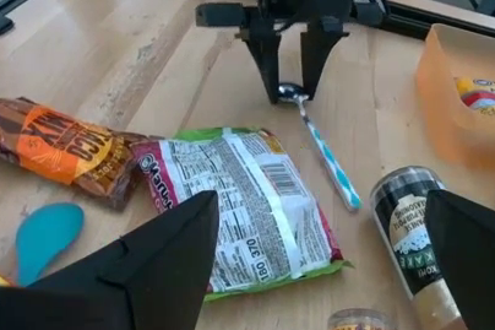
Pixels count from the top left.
Q1. I'm trying to figure out if the teal spoon at (50,228) or the metal spoon at (293,93) is closer to the camera. Which?
1: the teal spoon
2: the metal spoon
A1. 1

Q2. How big is the teal spoon at (50,228) along its longest side?
1: 12 mm
2: 25 mm
3: 6 mm
4: 52 mm
A2. 4

